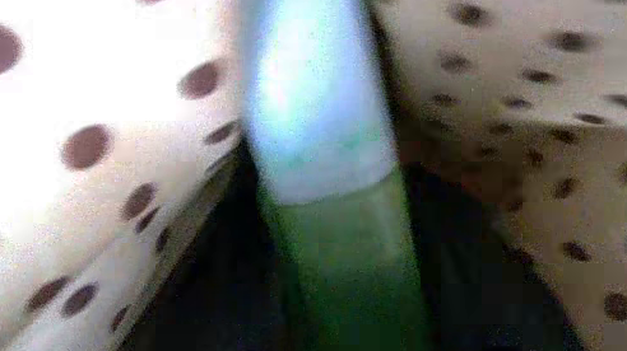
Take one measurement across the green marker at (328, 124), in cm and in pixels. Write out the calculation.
Physical span ≈ 1.7 cm
Endpoints: (250, 140), (389, 112)
Apparent span = √((389 − 250)² + (140 − 112)²) = 142 px
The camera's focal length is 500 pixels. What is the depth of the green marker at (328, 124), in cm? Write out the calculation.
Depth = focal length × physical span / apparent span = 500 × 1.7 / 142 = 6.0 cm
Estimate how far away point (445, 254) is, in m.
0.064
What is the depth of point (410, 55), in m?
0.069
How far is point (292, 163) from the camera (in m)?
0.061
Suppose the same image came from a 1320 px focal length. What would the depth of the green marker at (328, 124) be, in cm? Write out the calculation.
Depth = focal length × physical span / apparent span = 1320 × 1.7 / 142 = 15.8 cm
